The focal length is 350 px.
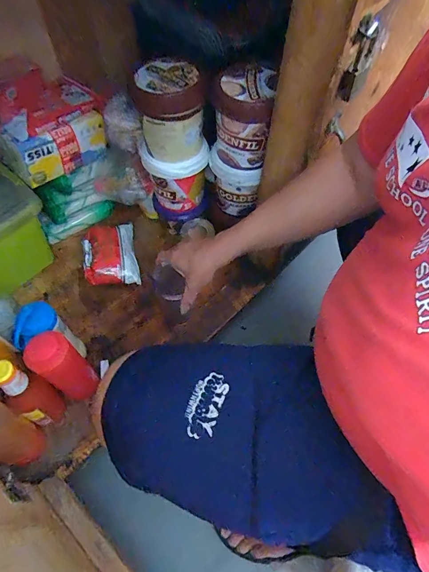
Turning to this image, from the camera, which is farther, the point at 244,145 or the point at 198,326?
the point at 198,326

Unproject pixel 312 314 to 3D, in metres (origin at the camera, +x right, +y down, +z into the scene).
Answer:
(0.250, 0.073, 0.884)

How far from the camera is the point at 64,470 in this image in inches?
23.66

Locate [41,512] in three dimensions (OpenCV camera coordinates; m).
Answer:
(-0.239, 0.313, 0.479)

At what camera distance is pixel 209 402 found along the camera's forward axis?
1.160ft

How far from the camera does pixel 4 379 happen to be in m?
0.480

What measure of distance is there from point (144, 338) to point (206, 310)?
0.147 m

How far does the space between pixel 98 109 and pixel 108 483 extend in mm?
777

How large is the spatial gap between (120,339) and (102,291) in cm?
14.7

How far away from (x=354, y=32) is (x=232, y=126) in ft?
0.738

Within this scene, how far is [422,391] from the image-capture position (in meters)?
0.189

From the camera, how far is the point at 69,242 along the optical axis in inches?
34.24

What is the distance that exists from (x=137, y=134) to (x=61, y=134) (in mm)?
179

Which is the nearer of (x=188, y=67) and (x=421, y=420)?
(x=421, y=420)

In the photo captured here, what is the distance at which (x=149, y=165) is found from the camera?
64.5 cm

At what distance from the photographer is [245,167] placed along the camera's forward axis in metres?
0.630

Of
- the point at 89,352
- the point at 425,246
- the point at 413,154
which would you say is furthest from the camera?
the point at 89,352

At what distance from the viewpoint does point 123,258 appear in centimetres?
77.5

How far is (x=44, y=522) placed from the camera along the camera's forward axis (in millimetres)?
459

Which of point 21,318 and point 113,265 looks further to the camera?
point 113,265

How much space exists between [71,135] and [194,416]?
2.070 ft

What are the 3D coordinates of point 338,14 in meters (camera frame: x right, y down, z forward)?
(0.137, -0.300, 0.383)

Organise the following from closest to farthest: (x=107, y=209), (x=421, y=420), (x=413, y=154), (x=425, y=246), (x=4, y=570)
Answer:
(x=421, y=420)
(x=425, y=246)
(x=413, y=154)
(x=4, y=570)
(x=107, y=209)
